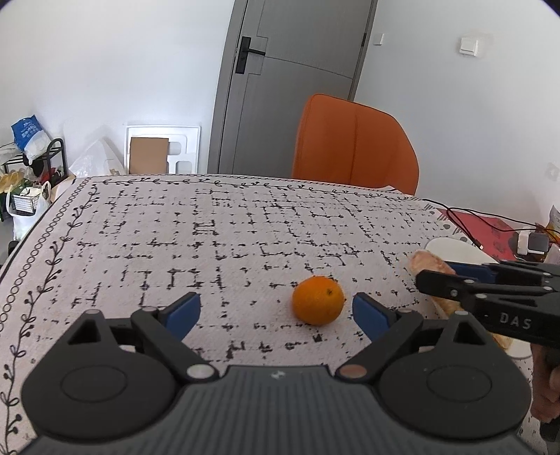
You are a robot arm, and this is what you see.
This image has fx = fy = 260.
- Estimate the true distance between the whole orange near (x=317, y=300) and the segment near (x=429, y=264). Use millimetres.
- ~95 millimetres
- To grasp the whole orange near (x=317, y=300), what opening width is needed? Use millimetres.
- Best guess: 42 millimetres.
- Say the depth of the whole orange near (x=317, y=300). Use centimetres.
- 19.1 centimetres, roughly.
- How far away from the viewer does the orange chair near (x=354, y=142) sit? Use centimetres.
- 74.5 centimetres, roughly.
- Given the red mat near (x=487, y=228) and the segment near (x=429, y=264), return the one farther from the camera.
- My answer is the red mat.
